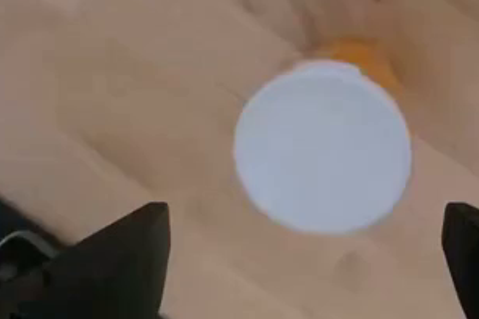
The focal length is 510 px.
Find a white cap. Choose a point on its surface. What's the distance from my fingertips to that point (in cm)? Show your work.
Where the fingertips would meet: pixel (312, 222), depth: about 10.9 cm
White cap: pixel (324, 147), depth: about 12.6 cm
Forward = object depth - fingertip depth = 12.6 - 10.9 = 1.7 cm
Right of the fingertips: about 0.5 cm
Down from the fingertips: about -1.6 cm
Total distance = sqrt(forward^2 + right^2 + down^2) = sqrt(1.7^2 + 0.5^2 + (-1.6)^2) = 2.4 cm
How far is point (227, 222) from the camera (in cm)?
22.1
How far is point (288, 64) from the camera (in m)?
0.190
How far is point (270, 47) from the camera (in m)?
0.190
